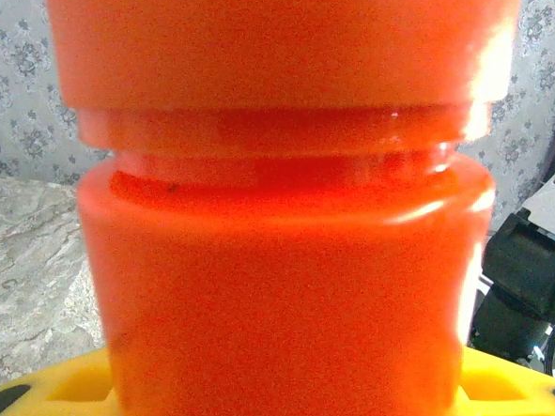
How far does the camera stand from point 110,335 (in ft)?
0.19

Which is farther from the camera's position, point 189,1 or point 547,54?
point 547,54

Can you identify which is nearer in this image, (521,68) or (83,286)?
(83,286)

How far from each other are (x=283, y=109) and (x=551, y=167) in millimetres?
781

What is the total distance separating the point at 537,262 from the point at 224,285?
36.8 cm

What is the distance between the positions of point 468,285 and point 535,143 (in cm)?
73.7

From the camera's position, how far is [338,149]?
47 millimetres

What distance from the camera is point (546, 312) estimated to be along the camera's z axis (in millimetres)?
325

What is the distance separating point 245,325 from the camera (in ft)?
0.16

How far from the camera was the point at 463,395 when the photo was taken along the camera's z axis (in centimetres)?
6.2

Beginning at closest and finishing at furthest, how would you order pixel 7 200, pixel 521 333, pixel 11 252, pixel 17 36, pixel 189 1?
pixel 189 1, pixel 521 333, pixel 11 252, pixel 7 200, pixel 17 36

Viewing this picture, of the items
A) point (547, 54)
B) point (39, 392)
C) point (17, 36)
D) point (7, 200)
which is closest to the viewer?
point (39, 392)

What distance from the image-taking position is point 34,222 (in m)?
0.46

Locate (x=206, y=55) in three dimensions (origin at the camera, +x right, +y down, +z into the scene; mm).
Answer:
(-8, -17, 42)

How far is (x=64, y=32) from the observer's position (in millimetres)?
46

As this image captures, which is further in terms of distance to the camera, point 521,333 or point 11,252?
point 11,252

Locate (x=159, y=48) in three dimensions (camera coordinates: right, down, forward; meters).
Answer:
(-0.014, -0.018, 0.042)

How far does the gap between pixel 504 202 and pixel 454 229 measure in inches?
29.74

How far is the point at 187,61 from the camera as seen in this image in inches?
1.67

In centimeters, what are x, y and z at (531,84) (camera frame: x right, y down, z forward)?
(42.0, -20.5, 59.9)

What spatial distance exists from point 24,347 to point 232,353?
331mm

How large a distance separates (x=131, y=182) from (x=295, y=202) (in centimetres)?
2.4

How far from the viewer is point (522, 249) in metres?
0.34
